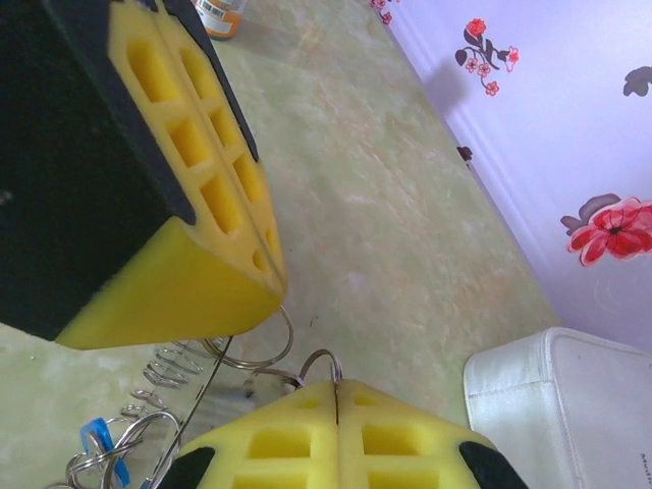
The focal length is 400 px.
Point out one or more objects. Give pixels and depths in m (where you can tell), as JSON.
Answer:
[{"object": "blue-headed key", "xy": [100, 441], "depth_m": 0.222}, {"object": "keyring", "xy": [130, 432]}]

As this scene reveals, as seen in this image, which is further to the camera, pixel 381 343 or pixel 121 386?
pixel 381 343

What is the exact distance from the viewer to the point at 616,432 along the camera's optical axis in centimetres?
32.5

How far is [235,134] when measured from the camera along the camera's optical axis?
9.0 centimetres

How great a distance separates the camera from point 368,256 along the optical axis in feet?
1.316

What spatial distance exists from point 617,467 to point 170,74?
40.3 centimetres

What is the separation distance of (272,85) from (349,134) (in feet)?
0.346

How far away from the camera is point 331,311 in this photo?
347 mm

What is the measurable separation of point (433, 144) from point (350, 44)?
19.0cm

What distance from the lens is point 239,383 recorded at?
0.278 m

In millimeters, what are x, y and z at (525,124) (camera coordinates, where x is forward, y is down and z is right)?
(554, -169, 276)

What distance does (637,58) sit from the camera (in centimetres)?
45.1

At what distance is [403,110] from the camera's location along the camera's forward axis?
0.572m

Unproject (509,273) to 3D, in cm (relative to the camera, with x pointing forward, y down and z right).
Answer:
(52.8, 3.8, 24.2)

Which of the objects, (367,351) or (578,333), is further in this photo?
(578,333)

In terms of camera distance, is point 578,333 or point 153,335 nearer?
point 153,335

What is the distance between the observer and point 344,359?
0.333 metres

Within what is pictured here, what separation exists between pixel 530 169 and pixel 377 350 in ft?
1.234
